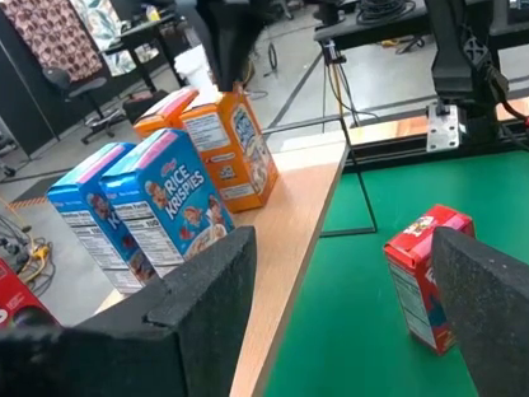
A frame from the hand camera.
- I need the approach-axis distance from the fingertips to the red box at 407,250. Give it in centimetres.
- 20.6 centimetres
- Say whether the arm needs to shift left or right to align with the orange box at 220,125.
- left
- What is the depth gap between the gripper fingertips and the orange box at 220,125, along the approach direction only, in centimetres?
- 29.2 centimetres
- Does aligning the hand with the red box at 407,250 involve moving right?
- yes
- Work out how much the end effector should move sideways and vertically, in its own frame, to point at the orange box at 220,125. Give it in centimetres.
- 9.5 centimetres to the left and 3.8 centimetres down
